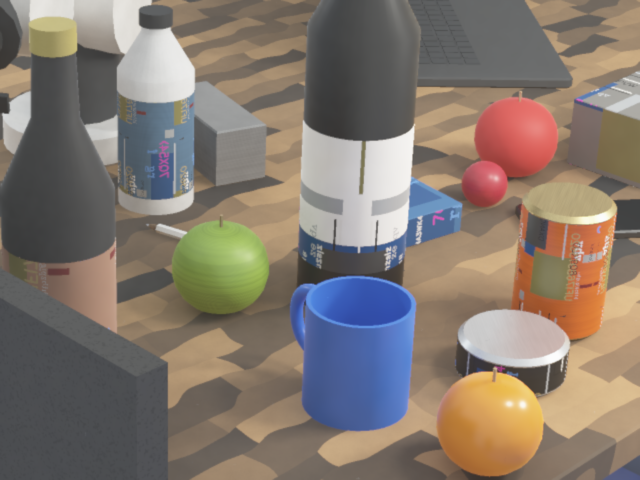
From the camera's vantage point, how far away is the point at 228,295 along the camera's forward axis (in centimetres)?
132.1

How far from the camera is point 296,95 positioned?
180.5cm

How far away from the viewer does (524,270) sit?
1329mm

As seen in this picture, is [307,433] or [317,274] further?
[317,274]

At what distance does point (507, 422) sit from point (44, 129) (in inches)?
14.25

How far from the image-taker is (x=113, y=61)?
5.278 feet

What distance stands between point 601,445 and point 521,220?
20.7cm

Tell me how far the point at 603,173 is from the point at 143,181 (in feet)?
1.497

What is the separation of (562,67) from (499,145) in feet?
1.075

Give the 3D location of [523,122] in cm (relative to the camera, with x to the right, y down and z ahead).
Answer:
(19.2, -11.1, 158.8)

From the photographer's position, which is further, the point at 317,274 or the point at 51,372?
the point at 317,274

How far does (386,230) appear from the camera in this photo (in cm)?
133.4

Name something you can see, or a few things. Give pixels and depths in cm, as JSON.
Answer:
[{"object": "can", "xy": [564, 256], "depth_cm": 130.2}, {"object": "bottle", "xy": [155, 119], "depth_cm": 147.9}]

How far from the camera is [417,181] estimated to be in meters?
1.543

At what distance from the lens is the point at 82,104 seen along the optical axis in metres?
1.603

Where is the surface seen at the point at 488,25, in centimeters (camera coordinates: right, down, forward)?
(20.1, -25.6, 200.7)

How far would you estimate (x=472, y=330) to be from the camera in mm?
1277

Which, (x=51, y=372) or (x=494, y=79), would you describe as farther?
(x=494, y=79)
